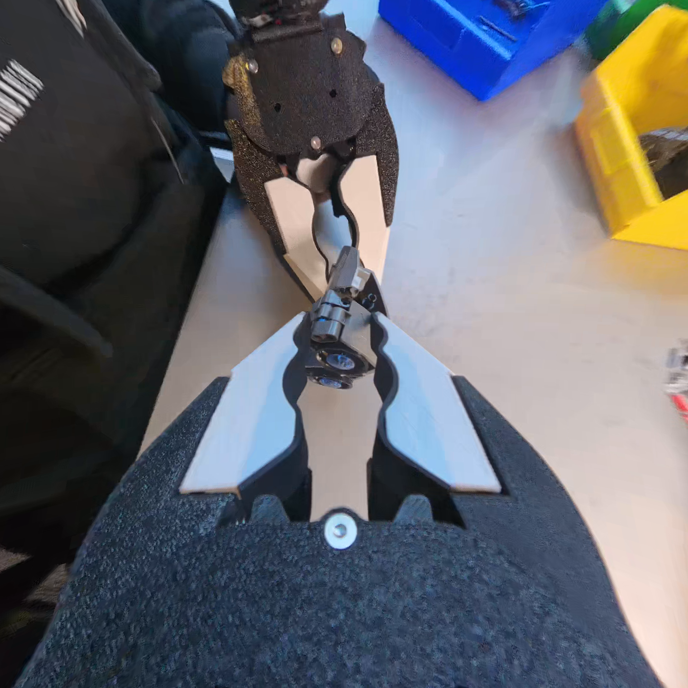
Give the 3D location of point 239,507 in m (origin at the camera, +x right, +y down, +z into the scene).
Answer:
(-0.023, 0.035, 0.062)

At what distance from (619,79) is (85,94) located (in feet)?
1.726

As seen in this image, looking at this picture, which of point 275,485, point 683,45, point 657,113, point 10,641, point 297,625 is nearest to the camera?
point 297,625

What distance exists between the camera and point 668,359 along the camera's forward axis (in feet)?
0.919

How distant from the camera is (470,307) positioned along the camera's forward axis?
260mm

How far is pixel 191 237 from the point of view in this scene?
0.202 metres

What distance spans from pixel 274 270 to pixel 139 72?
0.129 metres

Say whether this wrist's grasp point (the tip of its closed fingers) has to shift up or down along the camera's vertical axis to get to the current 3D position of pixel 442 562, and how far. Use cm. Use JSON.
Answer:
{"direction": "down", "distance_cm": 5.1}

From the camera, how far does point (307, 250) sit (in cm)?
18.0

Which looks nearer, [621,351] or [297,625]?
[297,625]

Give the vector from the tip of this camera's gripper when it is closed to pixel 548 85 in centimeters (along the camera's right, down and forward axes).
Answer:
(27.9, -33.9, 24.2)

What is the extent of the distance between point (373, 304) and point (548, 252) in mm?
248

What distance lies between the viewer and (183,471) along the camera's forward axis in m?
0.065

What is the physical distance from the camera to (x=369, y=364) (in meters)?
0.153

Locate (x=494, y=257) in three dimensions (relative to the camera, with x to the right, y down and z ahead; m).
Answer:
(0.148, -0.085, 0.283)

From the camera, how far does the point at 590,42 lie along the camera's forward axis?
0.442m

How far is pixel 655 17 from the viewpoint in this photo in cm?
29.2

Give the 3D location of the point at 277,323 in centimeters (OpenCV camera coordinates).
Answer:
(-5.1, -1.6, 22.4)

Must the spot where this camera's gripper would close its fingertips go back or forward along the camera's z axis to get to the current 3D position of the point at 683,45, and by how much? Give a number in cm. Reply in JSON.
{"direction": "forward", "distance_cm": 15.9}

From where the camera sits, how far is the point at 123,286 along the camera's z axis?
6.11 inches

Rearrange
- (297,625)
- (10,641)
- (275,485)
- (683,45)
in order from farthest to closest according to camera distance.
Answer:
(683,45) → (10,641) → (275,485) → (297,625)

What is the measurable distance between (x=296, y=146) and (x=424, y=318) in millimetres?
157

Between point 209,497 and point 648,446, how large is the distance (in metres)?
0.347

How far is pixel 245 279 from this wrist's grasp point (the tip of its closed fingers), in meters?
0.117

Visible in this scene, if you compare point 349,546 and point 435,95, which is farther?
point 435,95

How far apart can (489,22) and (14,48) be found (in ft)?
1.884

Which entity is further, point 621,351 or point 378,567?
point 621,351
